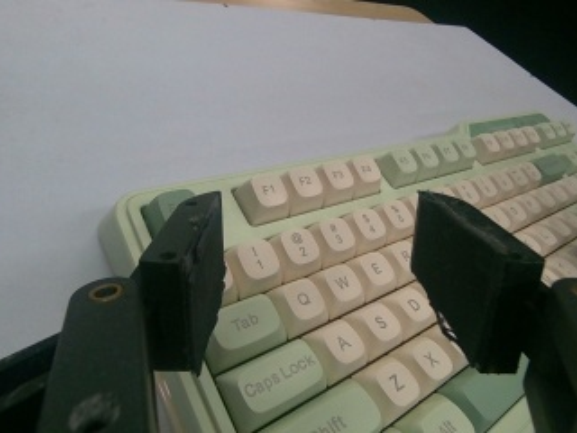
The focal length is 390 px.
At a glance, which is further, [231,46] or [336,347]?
[231,46]

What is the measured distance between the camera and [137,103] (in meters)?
0.228

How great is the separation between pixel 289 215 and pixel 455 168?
0.119 m

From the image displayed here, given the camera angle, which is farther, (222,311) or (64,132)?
(64,132)

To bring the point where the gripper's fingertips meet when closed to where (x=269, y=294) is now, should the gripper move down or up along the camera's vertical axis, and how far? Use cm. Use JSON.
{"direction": "down", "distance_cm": 2.5}

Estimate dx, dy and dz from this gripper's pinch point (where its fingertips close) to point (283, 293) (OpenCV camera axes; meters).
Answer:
(-0.009, 0.024, 0.022)

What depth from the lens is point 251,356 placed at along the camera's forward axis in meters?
0.121

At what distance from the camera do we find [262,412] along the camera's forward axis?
0.356ft

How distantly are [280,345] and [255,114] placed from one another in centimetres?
17.2

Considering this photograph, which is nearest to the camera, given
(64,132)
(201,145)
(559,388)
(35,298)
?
(559,388)

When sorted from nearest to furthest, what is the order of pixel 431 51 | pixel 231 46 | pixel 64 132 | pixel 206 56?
pixel 64 132
pixel 206 56
pixel 231 46
pixel 431 51

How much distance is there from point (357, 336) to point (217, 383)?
5.0 centimetres

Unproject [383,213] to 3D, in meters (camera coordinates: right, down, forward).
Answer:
(0.042, -0.001, 0.176)

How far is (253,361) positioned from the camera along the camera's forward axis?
4.68 inches

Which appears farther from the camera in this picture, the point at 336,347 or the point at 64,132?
the point at 64,132

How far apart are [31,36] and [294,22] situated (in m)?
0.235

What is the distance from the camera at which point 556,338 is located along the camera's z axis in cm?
6.4

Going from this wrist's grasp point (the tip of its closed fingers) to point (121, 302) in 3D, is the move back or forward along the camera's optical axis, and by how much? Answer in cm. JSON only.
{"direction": "back", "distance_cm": 4.7}

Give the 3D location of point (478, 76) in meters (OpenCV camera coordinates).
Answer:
(0.218, -0.160, 0.452)

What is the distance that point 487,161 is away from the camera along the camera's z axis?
0.251 metres

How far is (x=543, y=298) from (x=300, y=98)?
0.808 feet

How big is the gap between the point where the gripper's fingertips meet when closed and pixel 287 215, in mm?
51

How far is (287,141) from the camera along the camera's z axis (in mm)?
251

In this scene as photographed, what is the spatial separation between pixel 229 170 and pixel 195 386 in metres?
0.129

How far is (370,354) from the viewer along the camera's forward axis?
0.136m

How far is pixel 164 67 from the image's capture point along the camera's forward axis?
26.2cm

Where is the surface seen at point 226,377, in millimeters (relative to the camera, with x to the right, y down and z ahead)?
(-18, 47, 113)
